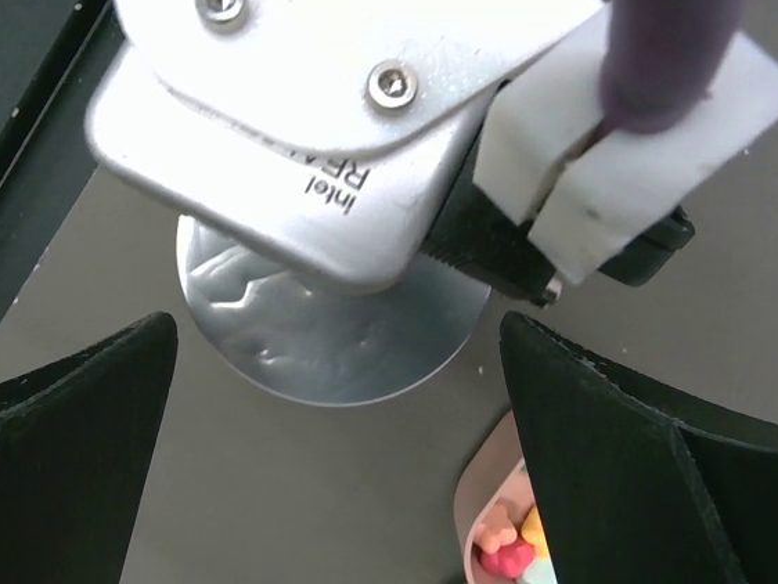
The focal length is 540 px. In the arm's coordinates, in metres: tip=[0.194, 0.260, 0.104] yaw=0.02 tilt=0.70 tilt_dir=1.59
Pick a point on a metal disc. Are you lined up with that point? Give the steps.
Metal disc: at (320, 348)
Going straight down, the gripper lands at: (336, 330)
Gap right in the picture ~ -0.004 m
Gap up in the picture ~ -0.005 m
Picture right, in the arm's axes = (cos(yaw), sin(yaw)) = (cos(0.02), sin(0.02)) = (1.000, 0.020)
Picture up, in the arm's axes = (-sin(yaw), cos(yaw)) = (-0.020, 1.000)
Move = gap right * picture right + gap up * picture up = -0.004 * (1.000, 0.020) + (-0.005) * (-0.020, 1.000) = (-0.004, -0.005) m
Target = tip + move = (0.194, 0.260) + (-0.004, -0.005) = (0.190, 0.255) m
Length of the move = sqrt((-0.004)**2 + (-0.005)**2) = 0.006 m
Lined up (within 0.02 m)? 0.006 < 0.02, so yes
